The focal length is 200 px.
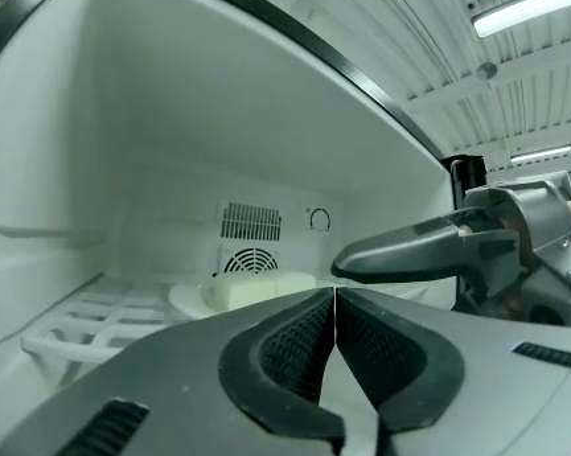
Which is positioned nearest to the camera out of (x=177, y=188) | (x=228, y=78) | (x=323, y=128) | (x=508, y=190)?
(x=508, y=190)

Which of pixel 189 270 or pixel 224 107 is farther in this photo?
pixel 189 270

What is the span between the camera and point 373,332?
7.7 centimetres

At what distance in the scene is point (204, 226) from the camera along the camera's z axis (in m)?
0.270

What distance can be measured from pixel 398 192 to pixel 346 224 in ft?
0.403

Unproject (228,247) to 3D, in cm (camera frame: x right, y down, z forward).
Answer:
(-8.0, 2.8, 28.5)

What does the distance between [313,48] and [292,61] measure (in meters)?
0.016

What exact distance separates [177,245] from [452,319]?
0.280 meters

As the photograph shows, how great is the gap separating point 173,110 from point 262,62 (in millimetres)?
94

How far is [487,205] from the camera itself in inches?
3.30

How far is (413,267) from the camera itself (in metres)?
0.084

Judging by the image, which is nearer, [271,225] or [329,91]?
[329,91]

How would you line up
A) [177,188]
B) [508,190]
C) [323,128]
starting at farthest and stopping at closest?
[177,188]
[323,128]
[508,190]

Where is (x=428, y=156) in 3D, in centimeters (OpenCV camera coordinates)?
(15.3, -7.5, 16.9)

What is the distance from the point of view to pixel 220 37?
0.240 ft

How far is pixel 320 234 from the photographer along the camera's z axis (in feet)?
1.190

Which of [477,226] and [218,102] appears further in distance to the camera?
[218,102]

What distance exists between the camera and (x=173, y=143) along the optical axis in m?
0.202

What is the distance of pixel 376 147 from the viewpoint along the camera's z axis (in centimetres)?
16.5

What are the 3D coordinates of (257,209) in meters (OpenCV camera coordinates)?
(-0.043, -0.027, 0.305)

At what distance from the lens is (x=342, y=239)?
37.9 cm

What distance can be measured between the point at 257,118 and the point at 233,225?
0.172 metres

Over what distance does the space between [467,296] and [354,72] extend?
0.567 ft
